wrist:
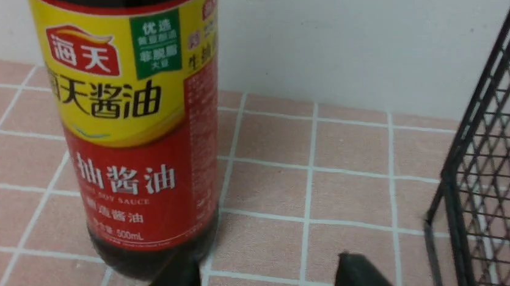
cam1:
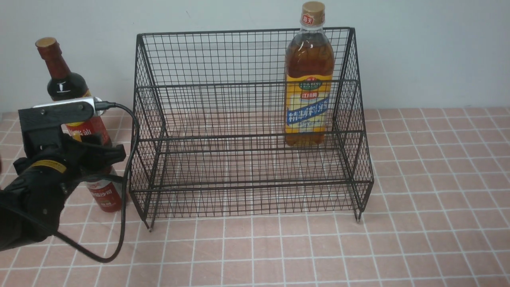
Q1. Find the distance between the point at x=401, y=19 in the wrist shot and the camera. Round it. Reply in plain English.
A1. Relative to the camera, the point at x=401, y=19 in the wrist shot sits at a depth of 0.32 meters.

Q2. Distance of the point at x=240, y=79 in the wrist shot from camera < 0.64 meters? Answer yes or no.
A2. yes

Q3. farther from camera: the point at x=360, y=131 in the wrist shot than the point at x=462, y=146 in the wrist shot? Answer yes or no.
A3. yes

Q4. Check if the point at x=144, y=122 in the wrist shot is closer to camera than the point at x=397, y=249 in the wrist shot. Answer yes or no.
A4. yes

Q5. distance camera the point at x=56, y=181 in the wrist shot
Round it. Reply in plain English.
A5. Relative to the camera, the point at x=56, y=181 in the wrist shot sits at a depth of 0.32 meters.

